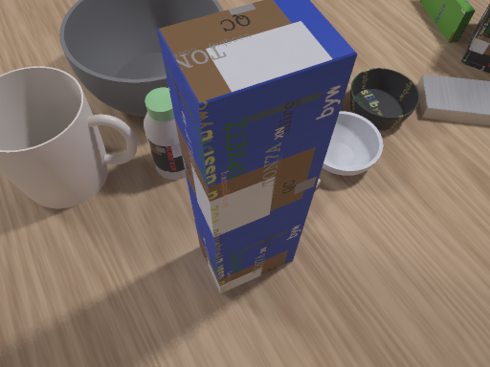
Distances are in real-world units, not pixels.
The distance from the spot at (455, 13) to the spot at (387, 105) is 0.176 m.
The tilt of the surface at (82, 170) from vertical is 3°.
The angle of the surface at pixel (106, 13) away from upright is 8°.
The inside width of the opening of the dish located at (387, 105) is 0.076 m.
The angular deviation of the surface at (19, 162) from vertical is 1°.
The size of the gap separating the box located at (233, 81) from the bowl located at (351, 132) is 0.075 m.
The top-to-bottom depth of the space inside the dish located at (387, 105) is 0.028 m.
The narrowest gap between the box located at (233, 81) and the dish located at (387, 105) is 0.165 m.
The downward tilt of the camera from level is 58°.
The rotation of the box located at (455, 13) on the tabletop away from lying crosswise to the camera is 78°.
